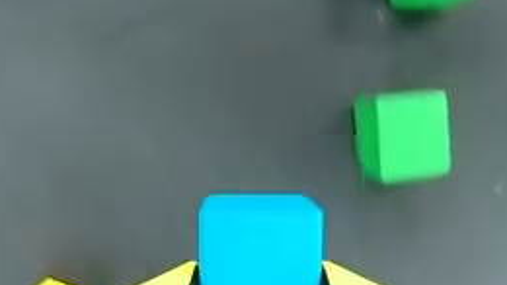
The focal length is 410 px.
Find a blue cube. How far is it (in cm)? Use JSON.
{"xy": [258, 256], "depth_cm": 9.6}
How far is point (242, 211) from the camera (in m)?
0.097
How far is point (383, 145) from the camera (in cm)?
14.5
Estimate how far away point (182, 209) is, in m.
0.171
